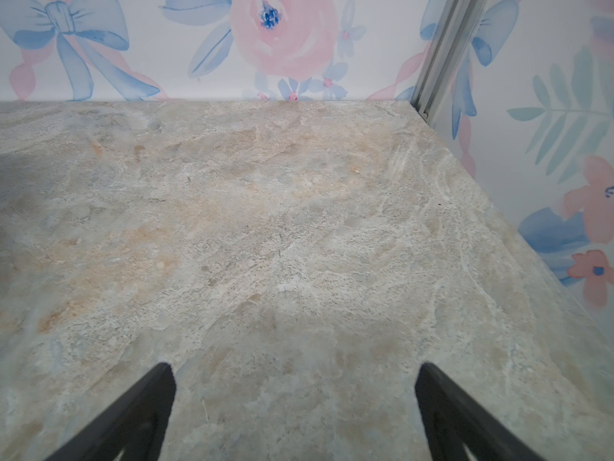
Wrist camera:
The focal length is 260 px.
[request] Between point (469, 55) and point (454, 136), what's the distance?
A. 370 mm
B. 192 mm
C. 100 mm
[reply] C.
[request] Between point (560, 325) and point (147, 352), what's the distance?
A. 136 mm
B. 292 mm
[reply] B.
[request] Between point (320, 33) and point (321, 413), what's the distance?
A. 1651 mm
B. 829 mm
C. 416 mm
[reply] C.
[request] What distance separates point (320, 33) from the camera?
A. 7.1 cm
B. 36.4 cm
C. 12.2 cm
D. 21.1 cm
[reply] B.
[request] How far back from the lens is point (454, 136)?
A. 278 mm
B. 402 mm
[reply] B.
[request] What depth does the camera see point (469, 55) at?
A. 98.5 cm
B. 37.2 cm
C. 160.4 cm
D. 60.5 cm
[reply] B.
